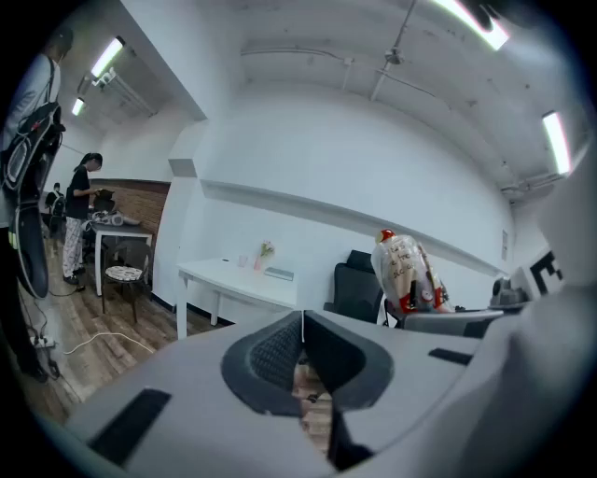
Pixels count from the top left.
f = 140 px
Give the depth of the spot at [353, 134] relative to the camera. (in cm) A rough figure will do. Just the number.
120
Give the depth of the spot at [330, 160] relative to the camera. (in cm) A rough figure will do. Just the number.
119
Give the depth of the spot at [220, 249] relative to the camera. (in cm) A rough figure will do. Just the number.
134
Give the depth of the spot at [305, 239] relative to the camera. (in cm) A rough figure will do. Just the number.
132
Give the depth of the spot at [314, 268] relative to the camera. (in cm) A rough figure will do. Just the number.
131
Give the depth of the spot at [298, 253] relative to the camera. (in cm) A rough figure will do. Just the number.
132
